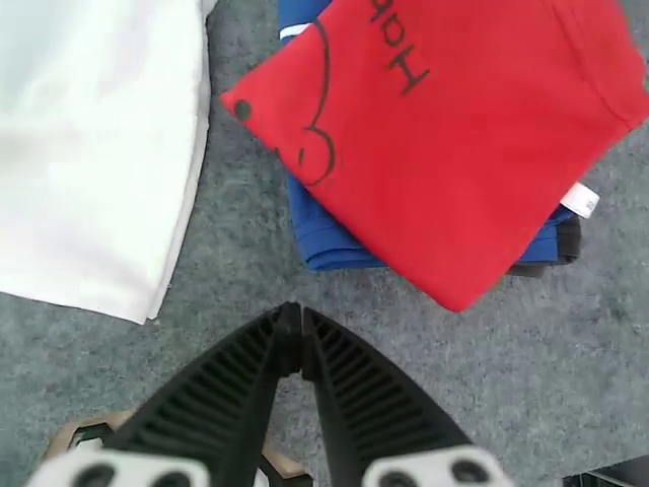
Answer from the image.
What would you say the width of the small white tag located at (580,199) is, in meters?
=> 0.016 m, roughly.
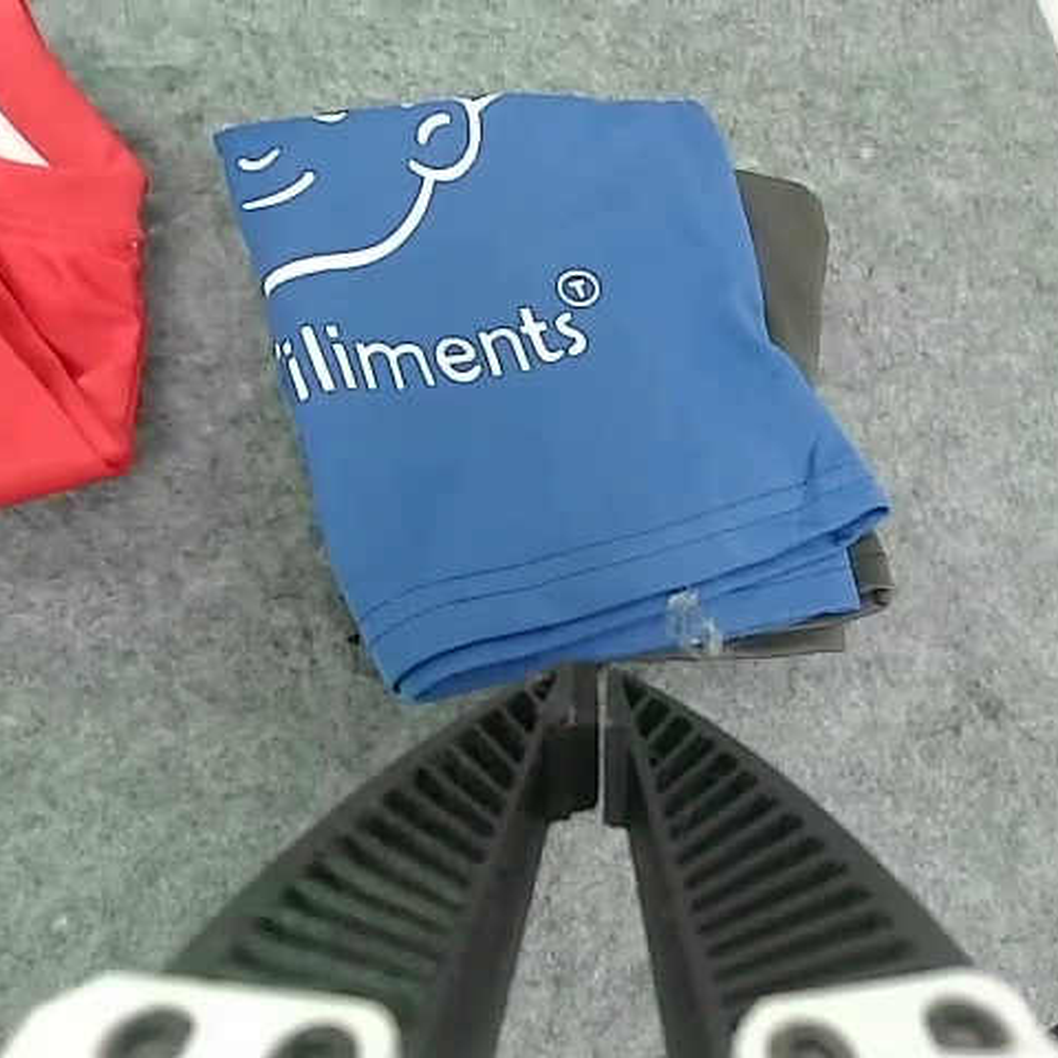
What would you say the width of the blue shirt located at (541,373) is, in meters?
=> 0.139 m, roughly.
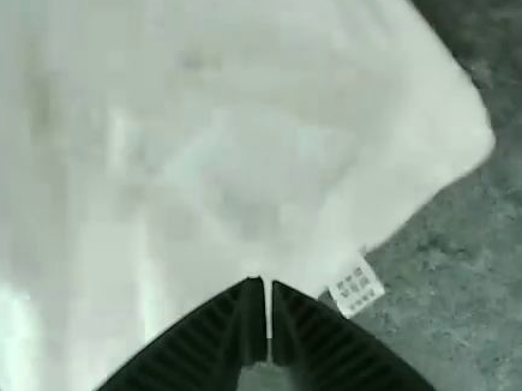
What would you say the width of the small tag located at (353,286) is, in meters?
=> 0.016 m, roughly.
